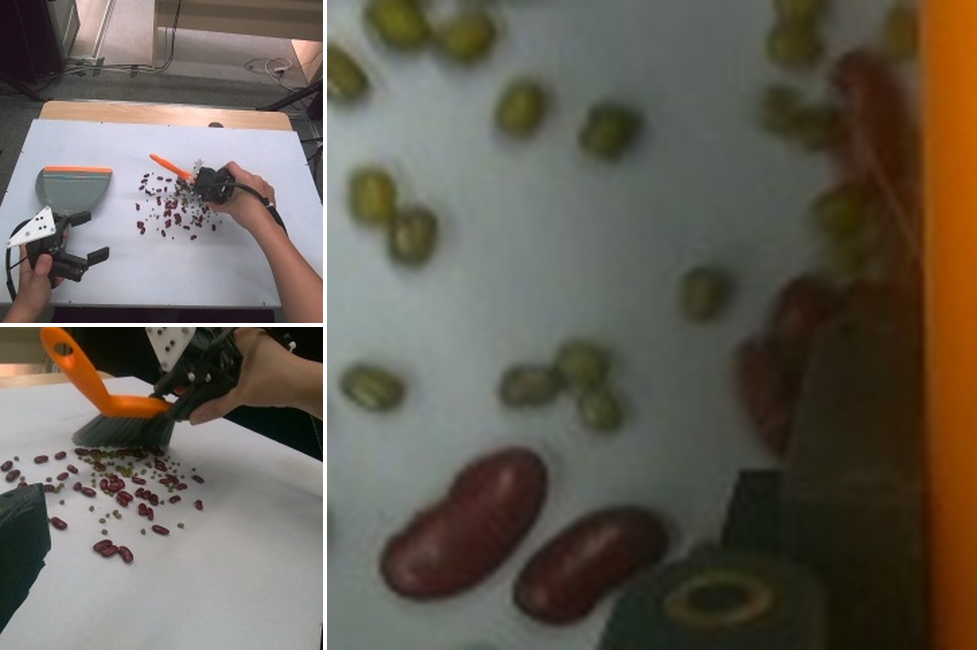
1. Say the depth of the surface at (x=812, y=612).
2.6 inches
2. distance the surface at (x=411, y=606) and the surface at (x=812, y=612)
2.7 inches
3. What's farther from the viewpoint: the surface at (x=491, y=269) or the surface at (x=950, y=368)?
the surface at (x=491, y=269)
4. I'm checking: the surface at (x=806, y=2) further than 2.2 inches from the camera? Reply YES or NO.
YES
5. What's the depth to the surface at (x=411, y=606)?
4.9 inches
